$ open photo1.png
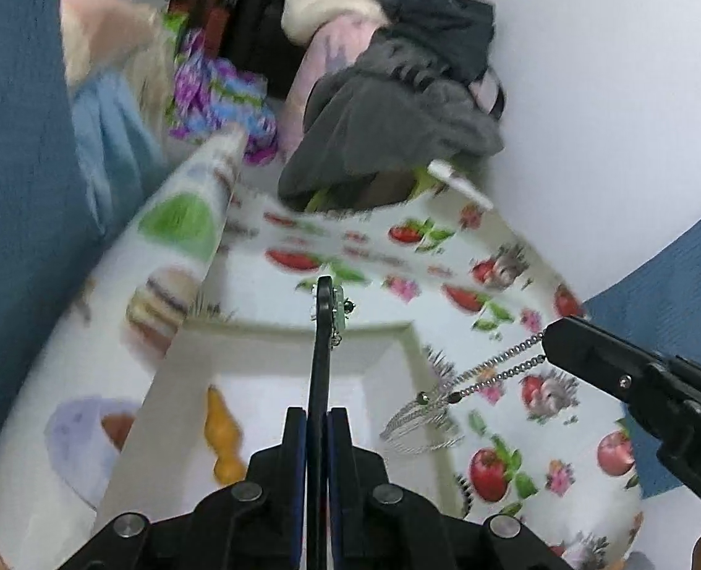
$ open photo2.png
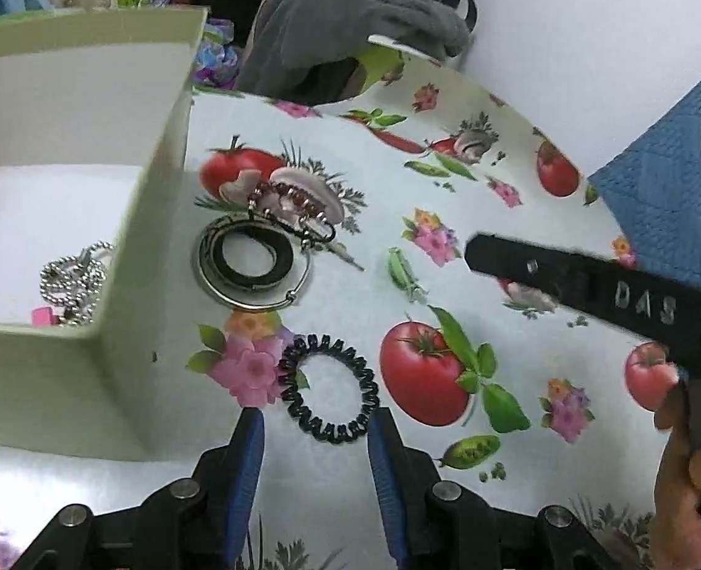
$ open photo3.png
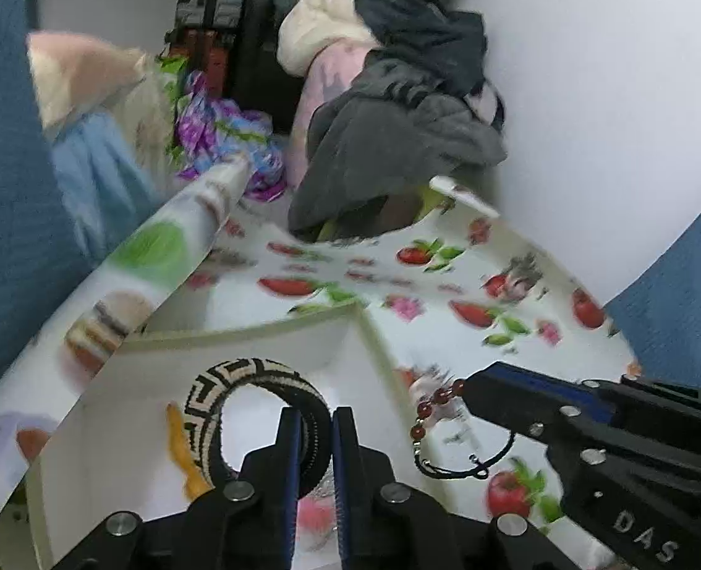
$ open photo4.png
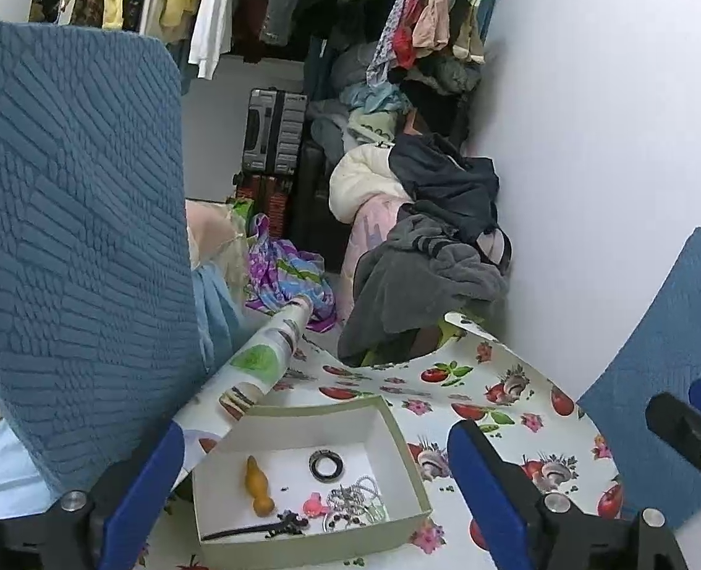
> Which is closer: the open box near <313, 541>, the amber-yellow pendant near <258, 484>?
the open box
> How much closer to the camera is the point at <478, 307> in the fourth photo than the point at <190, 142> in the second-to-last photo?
22.1 cm
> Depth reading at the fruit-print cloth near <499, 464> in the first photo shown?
39.4 cm
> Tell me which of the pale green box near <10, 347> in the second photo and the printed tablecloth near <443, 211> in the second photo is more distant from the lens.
the printed tablecloth
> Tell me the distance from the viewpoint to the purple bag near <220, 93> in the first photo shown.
112.0 cm
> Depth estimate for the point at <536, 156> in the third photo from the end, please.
40.4 cm
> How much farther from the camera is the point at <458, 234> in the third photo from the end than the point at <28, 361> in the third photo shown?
15.3 cm
